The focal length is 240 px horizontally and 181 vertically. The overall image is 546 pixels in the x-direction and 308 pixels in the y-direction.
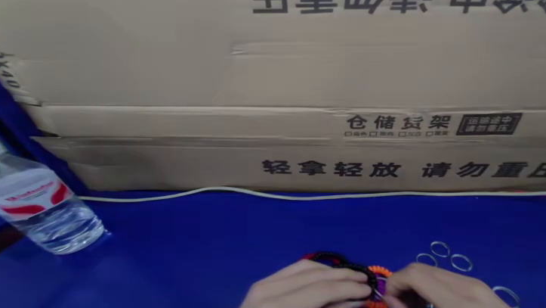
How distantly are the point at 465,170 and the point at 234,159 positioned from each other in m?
0.39

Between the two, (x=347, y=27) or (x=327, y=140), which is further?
(x=327, y=140)

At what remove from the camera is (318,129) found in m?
0.33

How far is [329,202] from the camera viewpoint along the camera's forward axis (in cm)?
45.8

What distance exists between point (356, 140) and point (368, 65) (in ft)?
0.47

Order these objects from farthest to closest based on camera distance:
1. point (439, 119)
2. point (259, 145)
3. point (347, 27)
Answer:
point (259, 145) > point (439, 119) > point (347, 27)

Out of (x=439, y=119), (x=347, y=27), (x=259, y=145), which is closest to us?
(x=347, y=27)

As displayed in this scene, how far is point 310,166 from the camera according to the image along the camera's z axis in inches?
16.07

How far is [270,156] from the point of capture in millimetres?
405

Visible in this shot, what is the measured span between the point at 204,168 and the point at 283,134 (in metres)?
0.18

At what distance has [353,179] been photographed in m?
0.41

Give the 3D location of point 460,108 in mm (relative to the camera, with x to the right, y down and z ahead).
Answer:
(249, -76, 268)

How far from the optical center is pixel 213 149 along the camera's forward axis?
0.40 metres

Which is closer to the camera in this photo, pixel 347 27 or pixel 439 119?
pixel 347 27

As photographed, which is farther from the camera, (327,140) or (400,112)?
(327,140)

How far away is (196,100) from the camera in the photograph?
0.32m

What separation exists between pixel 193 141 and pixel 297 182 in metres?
0.19

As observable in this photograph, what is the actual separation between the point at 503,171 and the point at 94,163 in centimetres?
70.1

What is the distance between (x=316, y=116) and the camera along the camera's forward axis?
31.1 centimetres

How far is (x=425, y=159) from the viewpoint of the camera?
1.147ft

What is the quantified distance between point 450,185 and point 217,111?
419 millimetres

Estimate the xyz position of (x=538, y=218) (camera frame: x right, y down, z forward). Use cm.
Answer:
(48.1, 16.0, 38.1)

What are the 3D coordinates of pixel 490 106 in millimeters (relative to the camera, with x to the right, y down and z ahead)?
(287, -80, 259)
